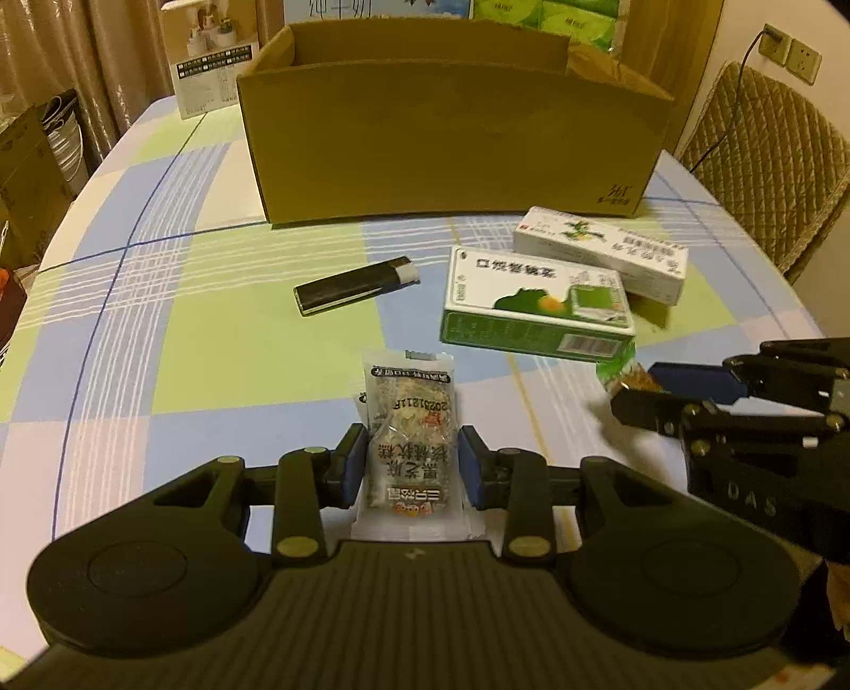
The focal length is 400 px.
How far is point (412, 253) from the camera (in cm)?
28.0
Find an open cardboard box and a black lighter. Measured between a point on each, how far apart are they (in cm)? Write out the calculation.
Open cardboard box: pixel (452, 143), depth: about 25.2 cm
Black lighter: pixel (356, 286), depth: about 24.6 cm
Gap in the image plane: about 12.1 cm
Depth gap = 25.2 - 24.6 = 0.6 cm
Straight-line distance = sqrt(gap in the image plane^2 + depth gap^2) = sqrt(12.1^2 + 0.6^2) = 12.1 cm
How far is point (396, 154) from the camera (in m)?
0.256
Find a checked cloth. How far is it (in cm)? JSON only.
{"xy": [212, 329], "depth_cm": 23.1}
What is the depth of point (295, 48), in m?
0.326
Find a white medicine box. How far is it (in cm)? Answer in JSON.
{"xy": [600, 255], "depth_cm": 23.6}
